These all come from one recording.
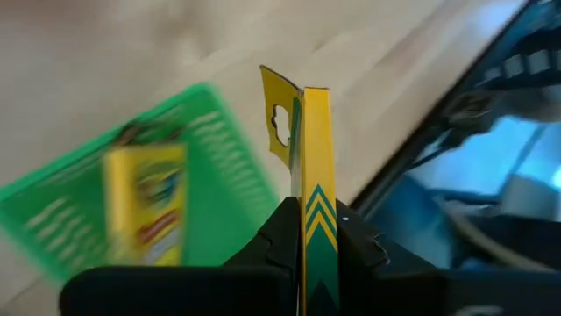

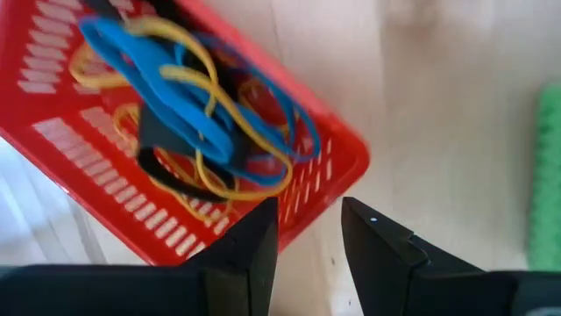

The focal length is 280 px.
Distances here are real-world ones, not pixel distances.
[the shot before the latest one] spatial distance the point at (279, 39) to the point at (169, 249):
18.2 cm
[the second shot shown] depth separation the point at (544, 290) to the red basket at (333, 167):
7.7 cm
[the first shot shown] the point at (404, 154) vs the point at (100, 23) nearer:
The point at (100, 23)
